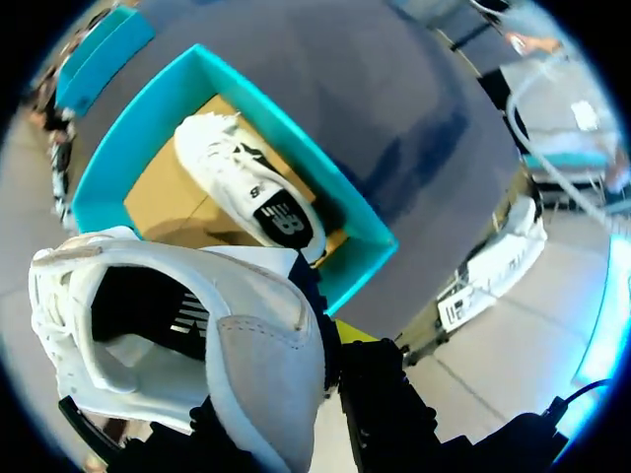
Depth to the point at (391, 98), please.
About 32.5 cm
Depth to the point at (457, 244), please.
About 38.4 cm
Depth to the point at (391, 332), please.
About 38.8 cm
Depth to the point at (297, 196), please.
About 23.8 cm
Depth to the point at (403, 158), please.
About 34.4 cm
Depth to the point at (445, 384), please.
About 88.6 cm
